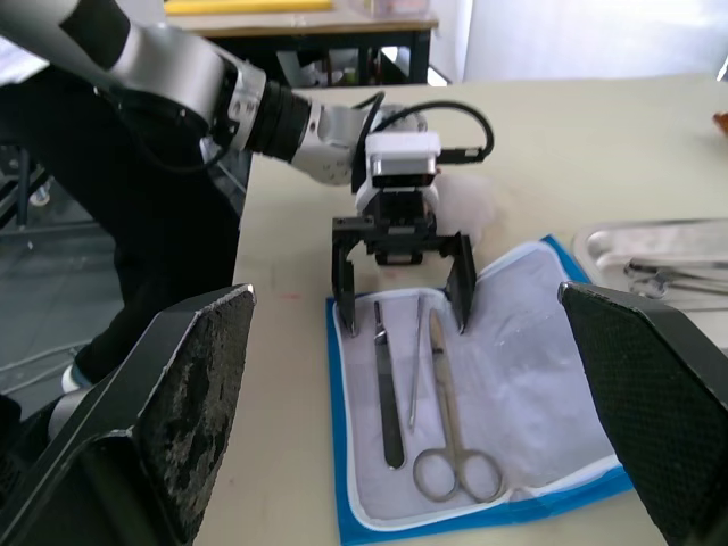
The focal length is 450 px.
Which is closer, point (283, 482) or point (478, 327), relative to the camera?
point (283, 482)

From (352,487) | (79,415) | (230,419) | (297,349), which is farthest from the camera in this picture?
(297,349)

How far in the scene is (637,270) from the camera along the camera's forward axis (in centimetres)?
35.4

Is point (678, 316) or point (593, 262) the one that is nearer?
point (678, 316)

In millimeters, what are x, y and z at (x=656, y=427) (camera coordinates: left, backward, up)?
(-46, -68, -25)

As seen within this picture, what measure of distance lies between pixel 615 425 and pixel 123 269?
35.41 inches

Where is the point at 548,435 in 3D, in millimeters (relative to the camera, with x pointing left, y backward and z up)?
(-99, -236, -89)

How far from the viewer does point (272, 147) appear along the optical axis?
350 millimetres

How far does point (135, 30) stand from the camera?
0.293 m

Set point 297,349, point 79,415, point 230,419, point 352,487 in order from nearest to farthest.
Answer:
point 79,415
point 230,419
point 352,487
point 297,349

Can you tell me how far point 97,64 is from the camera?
28.1 centimetres

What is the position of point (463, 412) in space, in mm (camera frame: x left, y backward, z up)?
(-55, -245, -79)

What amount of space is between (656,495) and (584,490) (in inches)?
7.08

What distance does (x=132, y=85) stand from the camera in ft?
0.948

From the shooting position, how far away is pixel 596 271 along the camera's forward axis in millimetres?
338

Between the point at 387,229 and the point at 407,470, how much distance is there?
0.522ft

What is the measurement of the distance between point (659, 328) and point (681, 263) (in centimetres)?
37.0

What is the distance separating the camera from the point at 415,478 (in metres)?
0.217

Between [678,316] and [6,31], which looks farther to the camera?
[6,31]

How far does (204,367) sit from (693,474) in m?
0.074

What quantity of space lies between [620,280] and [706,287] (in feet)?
0.235

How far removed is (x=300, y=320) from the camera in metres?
0.302

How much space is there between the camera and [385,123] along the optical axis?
0.340 metres
